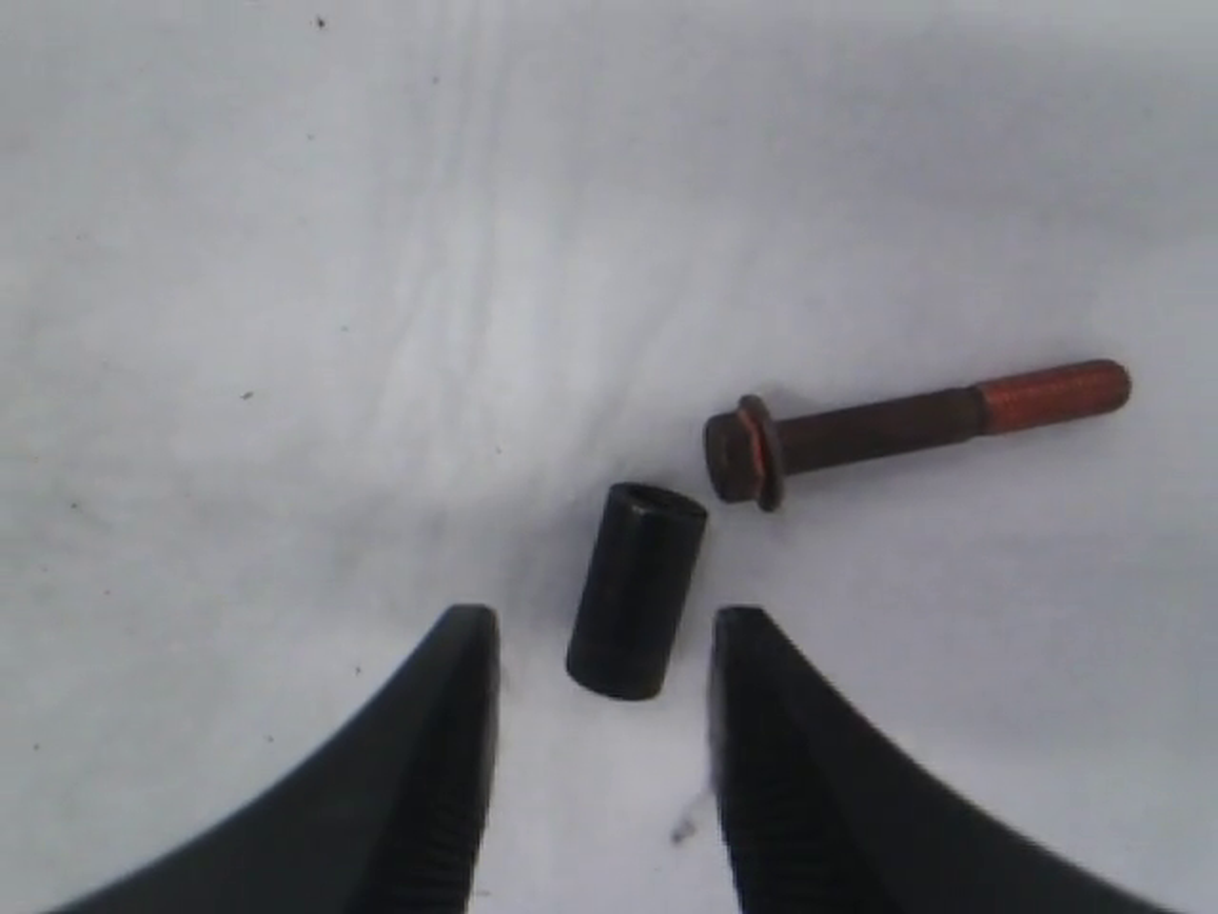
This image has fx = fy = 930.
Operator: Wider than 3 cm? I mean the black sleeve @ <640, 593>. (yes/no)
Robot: No.
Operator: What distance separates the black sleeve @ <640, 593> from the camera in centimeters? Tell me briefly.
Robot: Around 16.1 cm.
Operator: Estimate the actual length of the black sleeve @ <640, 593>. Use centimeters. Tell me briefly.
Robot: About 3.8 cm, I think.
